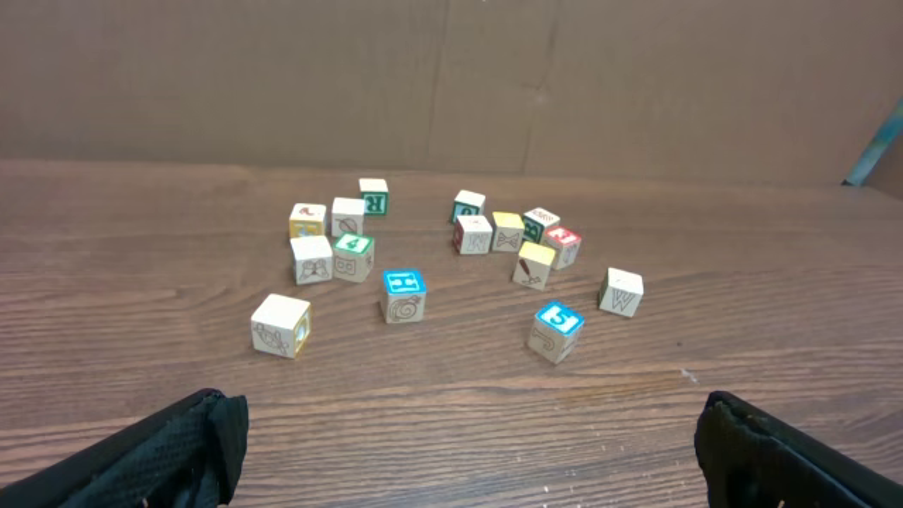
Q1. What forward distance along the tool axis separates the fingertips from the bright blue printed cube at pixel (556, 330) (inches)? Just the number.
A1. 8.4

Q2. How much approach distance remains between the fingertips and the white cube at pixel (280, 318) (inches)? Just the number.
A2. 7.5

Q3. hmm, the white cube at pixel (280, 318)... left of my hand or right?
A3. left

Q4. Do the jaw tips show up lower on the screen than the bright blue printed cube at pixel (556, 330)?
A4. yes

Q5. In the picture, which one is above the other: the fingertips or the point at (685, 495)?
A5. the fingertips

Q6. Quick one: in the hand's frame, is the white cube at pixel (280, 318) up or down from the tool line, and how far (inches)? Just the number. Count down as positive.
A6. +4.1

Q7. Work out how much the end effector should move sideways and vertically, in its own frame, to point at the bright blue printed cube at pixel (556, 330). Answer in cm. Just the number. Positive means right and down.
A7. +7.8, +13.1

